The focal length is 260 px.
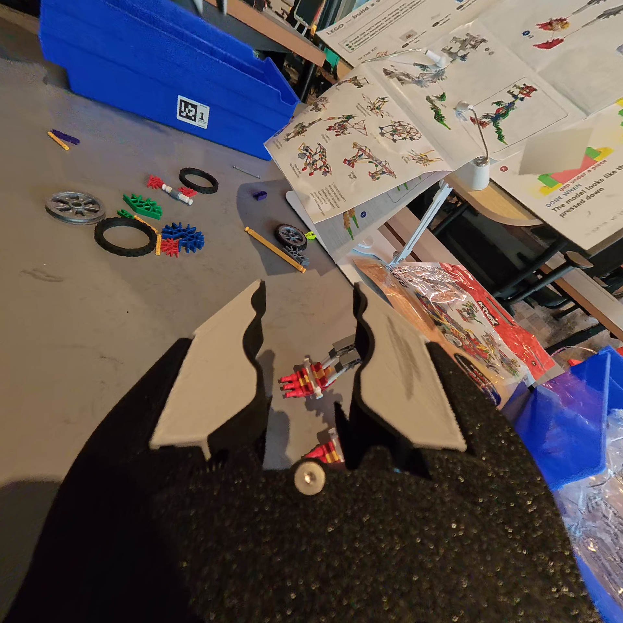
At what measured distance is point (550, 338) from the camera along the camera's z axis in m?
2.590

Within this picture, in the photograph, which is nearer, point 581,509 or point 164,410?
point 164,410

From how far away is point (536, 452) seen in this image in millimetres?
225

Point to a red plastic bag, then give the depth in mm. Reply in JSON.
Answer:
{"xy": [455, 330], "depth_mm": 376}

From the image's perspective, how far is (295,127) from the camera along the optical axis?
280 mm

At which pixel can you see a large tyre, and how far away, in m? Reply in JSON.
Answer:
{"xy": [124, 236], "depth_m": 0.234}

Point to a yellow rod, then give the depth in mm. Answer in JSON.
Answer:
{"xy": [274, 249], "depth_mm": 311}

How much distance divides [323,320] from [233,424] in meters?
0.219

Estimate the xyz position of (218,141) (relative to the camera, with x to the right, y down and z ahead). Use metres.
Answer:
(-0.147, -0.270, 0.416)

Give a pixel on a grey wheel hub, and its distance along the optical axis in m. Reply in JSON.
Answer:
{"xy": [75, 207], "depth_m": 0.221}

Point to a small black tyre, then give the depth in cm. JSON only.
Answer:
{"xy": [198, 180], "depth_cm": 33.6}

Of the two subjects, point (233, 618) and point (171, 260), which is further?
point (171, 260)

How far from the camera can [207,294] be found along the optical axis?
236mm

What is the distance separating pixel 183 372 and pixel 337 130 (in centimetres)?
27.9

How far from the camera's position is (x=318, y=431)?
20.4cm

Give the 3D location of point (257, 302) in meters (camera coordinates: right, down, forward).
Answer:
(-0.025, -0.004, 0.120)

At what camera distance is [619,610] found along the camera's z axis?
0.535 feet

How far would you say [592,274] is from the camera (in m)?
1.768

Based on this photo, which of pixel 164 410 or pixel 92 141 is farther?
pixel 92 141

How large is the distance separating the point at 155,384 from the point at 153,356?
0.127 m

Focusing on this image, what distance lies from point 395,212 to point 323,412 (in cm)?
20.6

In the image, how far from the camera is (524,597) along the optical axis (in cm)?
3.8

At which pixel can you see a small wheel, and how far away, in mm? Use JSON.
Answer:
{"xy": [291, 236], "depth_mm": 346}
